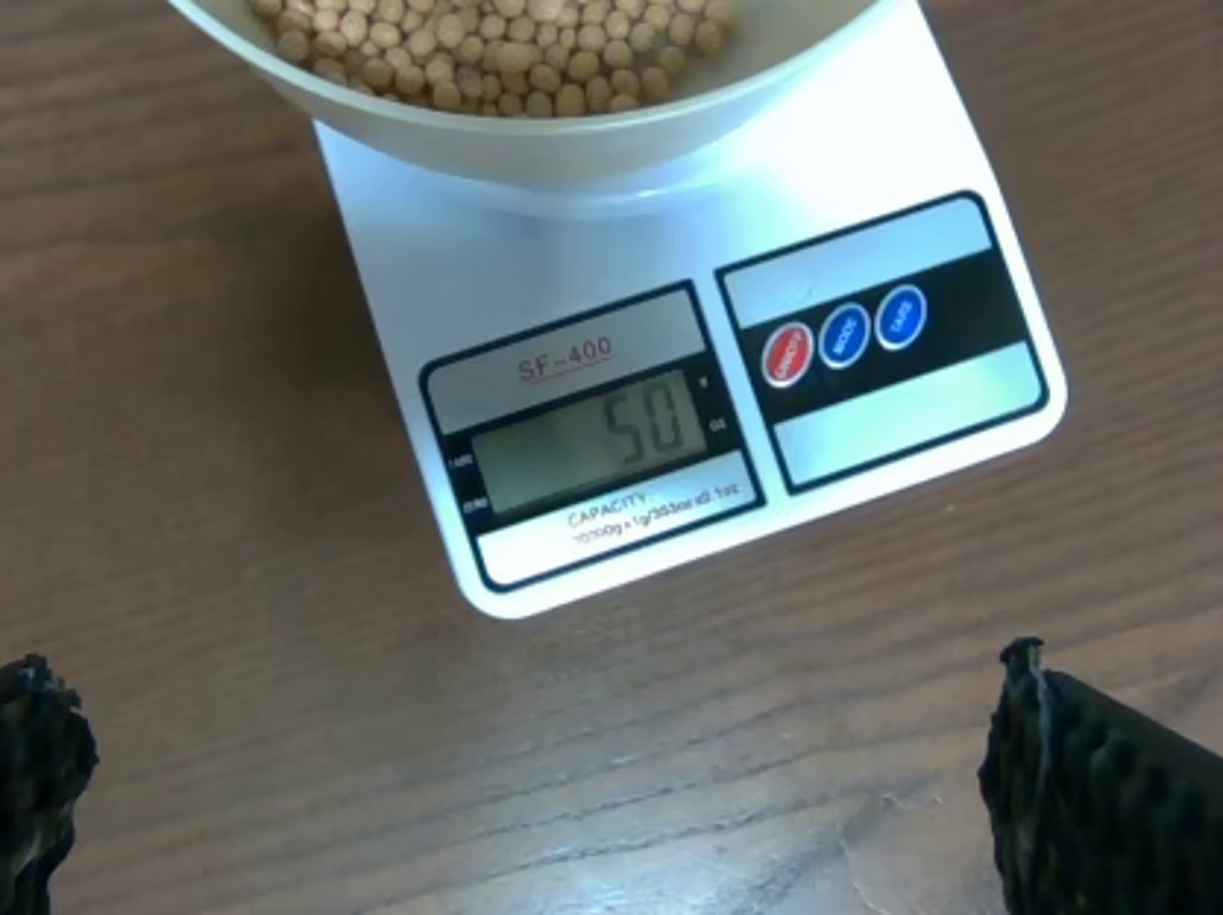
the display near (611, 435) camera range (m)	0.220
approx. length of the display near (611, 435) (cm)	5.1
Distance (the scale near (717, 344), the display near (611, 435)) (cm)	3.3
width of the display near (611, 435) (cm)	2.0
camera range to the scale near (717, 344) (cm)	22.2
